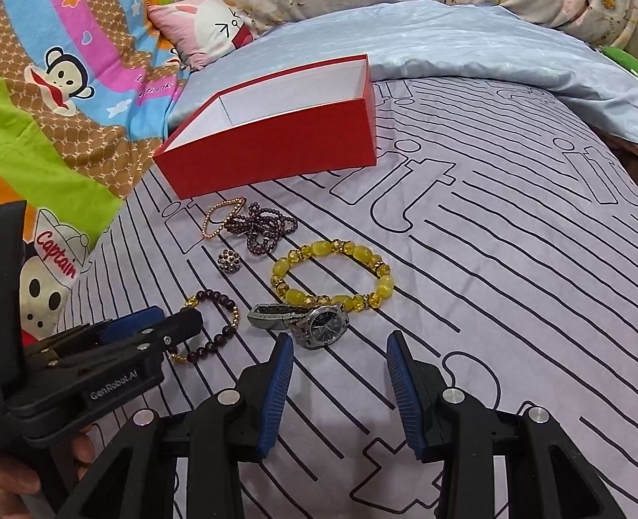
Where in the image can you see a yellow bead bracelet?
[322,248]

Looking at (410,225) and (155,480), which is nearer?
(155,480)

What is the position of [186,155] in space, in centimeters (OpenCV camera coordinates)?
(-13.5, -10.5, 26.2)

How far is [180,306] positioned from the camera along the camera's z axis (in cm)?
21.7

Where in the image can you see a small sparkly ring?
[227, 262]

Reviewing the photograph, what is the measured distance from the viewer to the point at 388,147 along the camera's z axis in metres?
0.266

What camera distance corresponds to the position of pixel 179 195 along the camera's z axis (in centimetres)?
31.1

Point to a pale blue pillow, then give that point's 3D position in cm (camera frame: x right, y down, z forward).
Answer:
[479,45], at (29.5, -41.5, 38.5)

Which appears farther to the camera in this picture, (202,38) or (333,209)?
(202,38)

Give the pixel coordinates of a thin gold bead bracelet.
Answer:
[217,210]

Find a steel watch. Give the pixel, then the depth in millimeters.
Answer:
(319, 324), 161 millimeters

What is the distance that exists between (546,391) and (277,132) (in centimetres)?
26.9

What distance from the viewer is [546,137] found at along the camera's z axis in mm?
224

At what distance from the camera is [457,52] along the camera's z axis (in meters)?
0.363

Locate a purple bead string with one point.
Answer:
(262, 229)

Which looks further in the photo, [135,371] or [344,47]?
[344,47]

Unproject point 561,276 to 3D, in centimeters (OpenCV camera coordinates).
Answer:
(15.5, 1.0, 14.1)

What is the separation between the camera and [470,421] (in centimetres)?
6.1

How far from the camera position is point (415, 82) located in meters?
0.364

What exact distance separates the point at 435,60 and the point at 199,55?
0.820 m

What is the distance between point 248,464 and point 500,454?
0.130 meters

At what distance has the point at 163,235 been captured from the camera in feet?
0.924

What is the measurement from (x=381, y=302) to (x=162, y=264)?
8.15 inches
